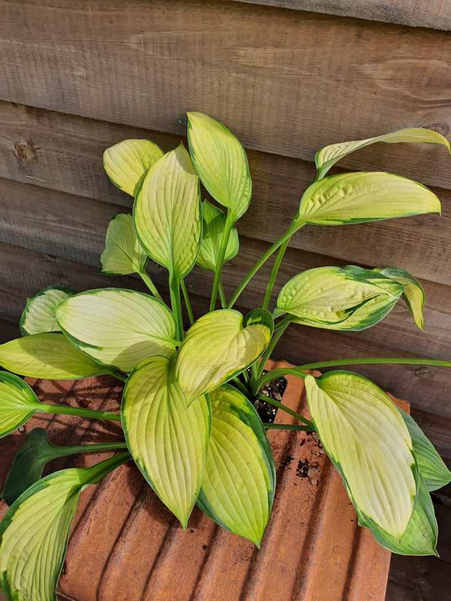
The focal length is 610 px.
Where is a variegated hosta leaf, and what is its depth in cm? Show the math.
Pixel: (166, 434)
Opposite edges: (148, 359), (185, 527)
Size in the image = √((185 − 148)² + (527 − 359)²) = 172 px
True size ≈ 15.0 cm
Distance from the camera = focal length × true size ÷ size in the image = 610 × 15.0 ÷ 172 = 53.2 cm
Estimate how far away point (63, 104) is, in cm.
70.1
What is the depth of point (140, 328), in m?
0.578
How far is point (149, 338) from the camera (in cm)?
58.0
